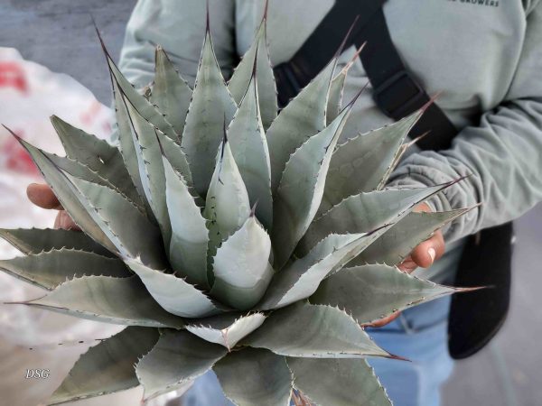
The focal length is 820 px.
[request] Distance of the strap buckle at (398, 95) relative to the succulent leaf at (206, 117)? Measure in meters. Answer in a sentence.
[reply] From the succulent leaf at (206, 117) to the strap buckle at (398, 95) it is 0.411m.
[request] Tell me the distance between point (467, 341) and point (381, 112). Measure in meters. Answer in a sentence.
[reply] distance from point (467, 341) to point (381, 112) is roughly 0.420m
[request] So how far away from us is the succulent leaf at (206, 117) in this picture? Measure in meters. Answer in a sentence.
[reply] The image puts the succulent leaf at (206, 117) at a depth of 0.744m.
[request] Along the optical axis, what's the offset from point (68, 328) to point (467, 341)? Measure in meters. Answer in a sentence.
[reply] The extra depth of point (467, 341) over point (68, 328) is 0.207m.
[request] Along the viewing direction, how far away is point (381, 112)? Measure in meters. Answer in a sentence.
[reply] In camera coordinates, point (381, 112) has a depth of 1.130m.
